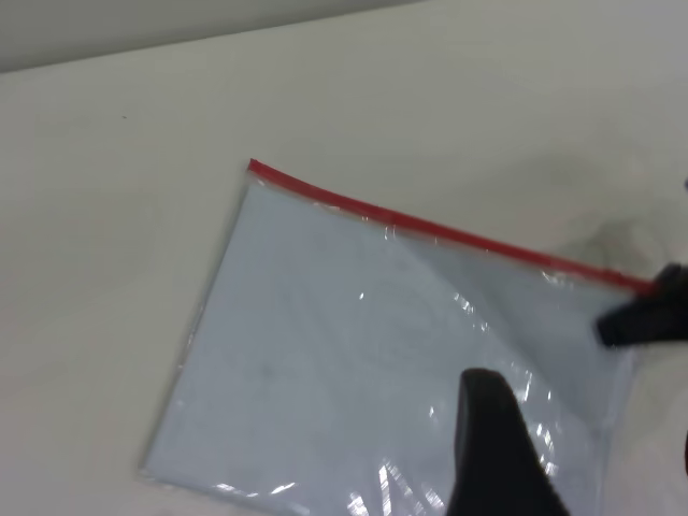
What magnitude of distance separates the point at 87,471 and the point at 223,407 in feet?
0.277

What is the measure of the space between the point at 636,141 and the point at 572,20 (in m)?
0.142

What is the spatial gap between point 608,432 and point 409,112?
0.981 ft

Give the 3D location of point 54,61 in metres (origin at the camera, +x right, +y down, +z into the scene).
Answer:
(-0.241, -0.166, 0.539)

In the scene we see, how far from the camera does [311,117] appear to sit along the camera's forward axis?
536mm

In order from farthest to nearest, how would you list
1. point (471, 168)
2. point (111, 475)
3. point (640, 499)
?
point (471, 168) > point (640, 499) > point (111, 475)

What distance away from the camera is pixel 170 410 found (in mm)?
411

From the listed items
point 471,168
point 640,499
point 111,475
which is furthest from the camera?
point 471,168

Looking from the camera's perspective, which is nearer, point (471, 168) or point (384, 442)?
point (384, 442)

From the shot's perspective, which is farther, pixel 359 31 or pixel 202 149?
pixel 359 31

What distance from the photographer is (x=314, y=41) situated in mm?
572

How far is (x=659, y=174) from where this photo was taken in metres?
0.583

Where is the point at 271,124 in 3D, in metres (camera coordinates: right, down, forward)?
(-0.063, -0.113, 0.523)

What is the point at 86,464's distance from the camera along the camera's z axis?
0.385 meters

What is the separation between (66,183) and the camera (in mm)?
453

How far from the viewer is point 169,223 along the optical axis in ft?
1.517

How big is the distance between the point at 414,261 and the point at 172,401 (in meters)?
0.204

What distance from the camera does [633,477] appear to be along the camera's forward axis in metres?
0.474

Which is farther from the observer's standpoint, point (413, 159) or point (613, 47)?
point (613, 47)

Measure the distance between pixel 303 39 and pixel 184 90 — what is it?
12.0 cm

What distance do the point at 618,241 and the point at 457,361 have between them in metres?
0.183

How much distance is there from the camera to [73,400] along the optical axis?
0.397 m

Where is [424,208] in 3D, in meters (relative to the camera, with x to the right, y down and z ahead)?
(0.058, -0.046, 0.525)
